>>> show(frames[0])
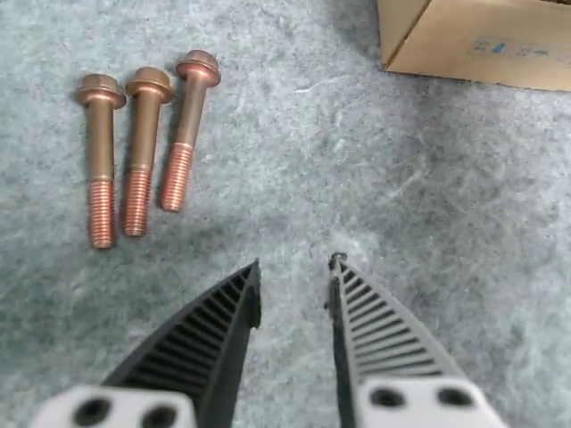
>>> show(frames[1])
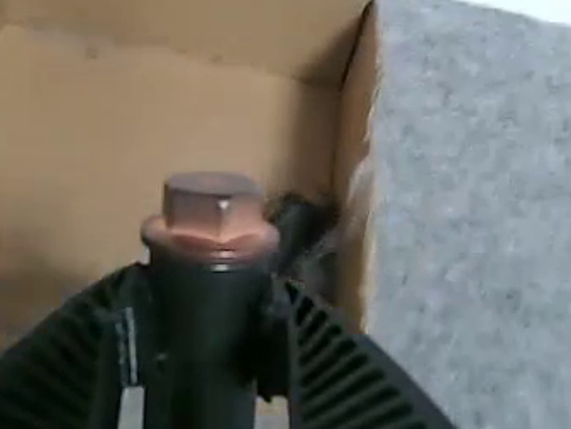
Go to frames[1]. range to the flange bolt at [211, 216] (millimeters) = 114
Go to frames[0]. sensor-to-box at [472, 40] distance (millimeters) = 190
